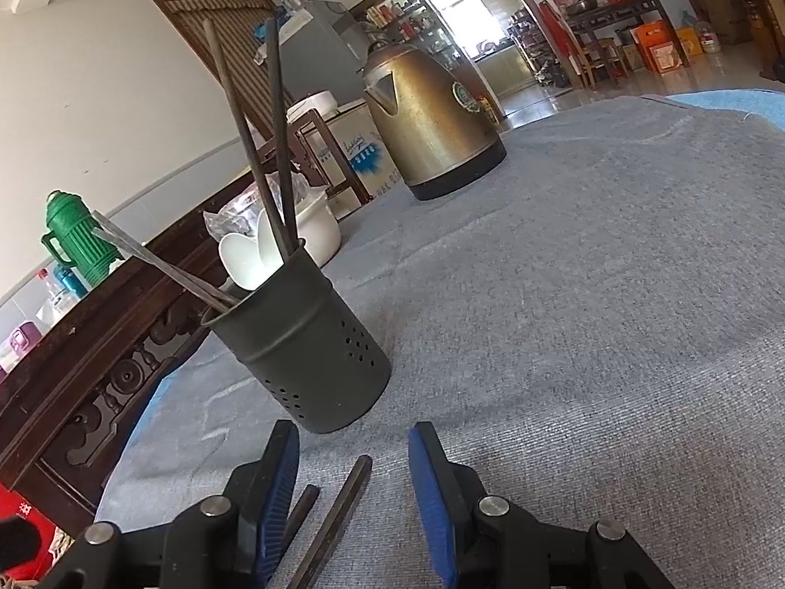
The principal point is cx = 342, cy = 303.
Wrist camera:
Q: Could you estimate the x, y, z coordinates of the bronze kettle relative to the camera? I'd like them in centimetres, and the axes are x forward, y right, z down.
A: (45.9, 11.8, -23.2)
